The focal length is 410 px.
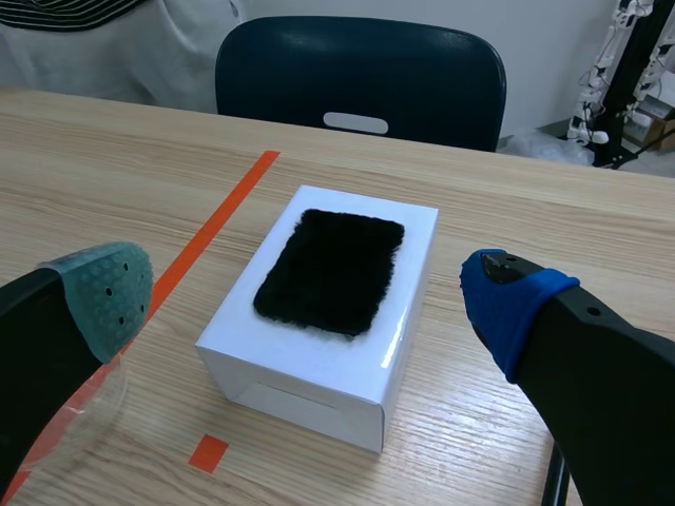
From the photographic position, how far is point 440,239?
0.39 metres

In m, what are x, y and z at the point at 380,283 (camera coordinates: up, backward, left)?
(-0.019, -0.249, -0.022)

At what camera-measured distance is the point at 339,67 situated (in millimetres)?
582

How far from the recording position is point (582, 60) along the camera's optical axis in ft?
4.82

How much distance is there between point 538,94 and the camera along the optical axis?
1.56m

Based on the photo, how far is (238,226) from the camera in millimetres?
413

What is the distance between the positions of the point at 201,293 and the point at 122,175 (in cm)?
22.6

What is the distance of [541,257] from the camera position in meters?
0.37

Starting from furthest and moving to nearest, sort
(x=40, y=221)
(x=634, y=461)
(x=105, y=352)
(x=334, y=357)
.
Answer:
(x=40, y=221)
(x=334, y=357)
(x=105, y=352)
(x=634, y=461)

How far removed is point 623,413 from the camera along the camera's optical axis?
0.07 m

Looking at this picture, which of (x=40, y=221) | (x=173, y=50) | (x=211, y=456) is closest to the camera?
(x=211, y=456)

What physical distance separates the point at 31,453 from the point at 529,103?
69.16 inches

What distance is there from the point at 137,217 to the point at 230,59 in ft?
1.07

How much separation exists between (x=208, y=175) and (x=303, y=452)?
329 mm

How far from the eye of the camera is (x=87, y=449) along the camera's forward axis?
0.27 metres

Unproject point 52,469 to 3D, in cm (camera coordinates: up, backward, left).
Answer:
(-14.2, -26.5, 19.0)

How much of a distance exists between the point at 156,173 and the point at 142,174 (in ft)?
0.05

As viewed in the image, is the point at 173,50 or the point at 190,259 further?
the point at 173,50

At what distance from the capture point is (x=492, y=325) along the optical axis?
10.1 centimetres

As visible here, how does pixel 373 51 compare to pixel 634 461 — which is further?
pixel 373 51

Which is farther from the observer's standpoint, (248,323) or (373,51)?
(373,51)

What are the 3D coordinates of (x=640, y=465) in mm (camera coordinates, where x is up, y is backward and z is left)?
(-33, -62, -45)

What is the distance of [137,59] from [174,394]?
786 mm
